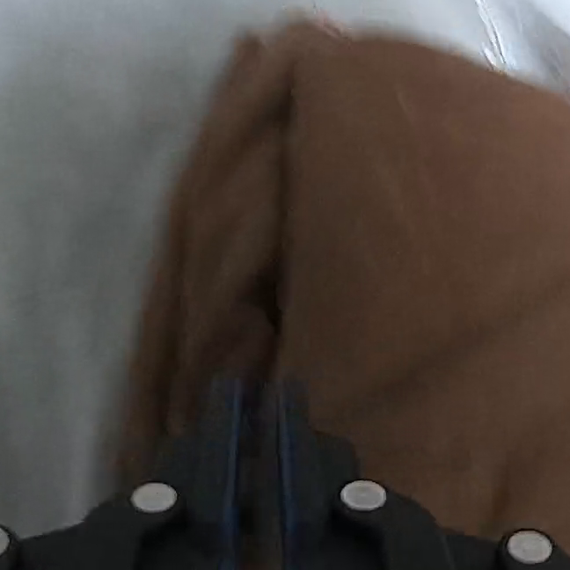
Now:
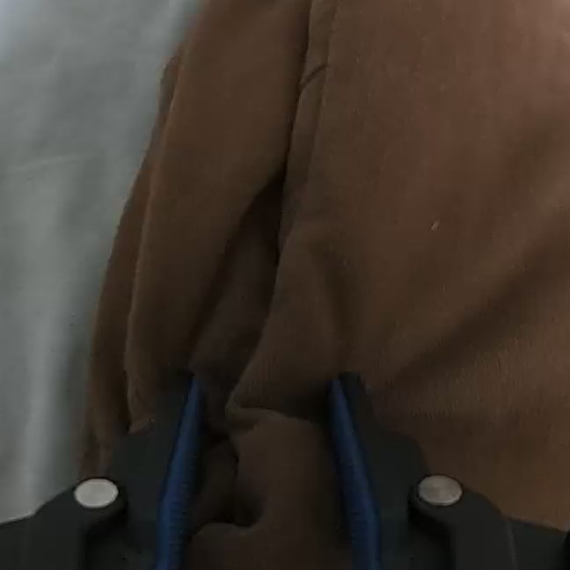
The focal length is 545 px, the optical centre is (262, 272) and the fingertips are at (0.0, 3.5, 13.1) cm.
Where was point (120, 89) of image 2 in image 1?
[122, 232]
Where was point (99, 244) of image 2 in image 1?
[116, 356]
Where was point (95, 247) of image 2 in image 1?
[113, 359]
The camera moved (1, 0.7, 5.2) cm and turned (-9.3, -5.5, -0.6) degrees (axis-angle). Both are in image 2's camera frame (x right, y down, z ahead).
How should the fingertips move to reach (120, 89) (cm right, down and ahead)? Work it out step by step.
Match in image 1: (122, 232)
Lens distortion: too large to triangulate
Depth by eye ~ 16.7 cm
Right of the camera ~ -4.7 cm
Down from the camera ~ -6.0 cm
From the fingertips = (right, down, depth) - fingertips = (-4.7, -6.0, 16.7) - (0.0, 3.5, 13.1) = (-4.7, -9.5, 3.6) cm
If I closed now, would that point be between the fingertips? no
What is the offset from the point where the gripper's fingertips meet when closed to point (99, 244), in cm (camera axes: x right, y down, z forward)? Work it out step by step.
Match in image 1: (116, 356)
Lens distortion: small
Corrected for the turn = (116, 356) rotated by (9.3, 5.5, 0.6) degrees = (172, 265)
Parallax in x = 172 - 99 = 73 px
Pixels from centre = 172 - 262 = -90 px
Depth = (focal length * move right - pixels from centre * move ahead) / parallax = (545 * 1 - (-90) * 5.2) / 73 = (545 - (-468)) / 73 = 1013 / 73 = 13.9 cm
Right of the camera ~ -4.3 cm
Down from the camera ~ -0.8 cm
From the fingertips = (right, down, depth) - fingertips = (-4.3, -0.8, 13.9) - (0.0, 3.5, 13.1) = (-4.3, -4.3, 0.8) cm
If I closed now, would that point be between the fingertips? no
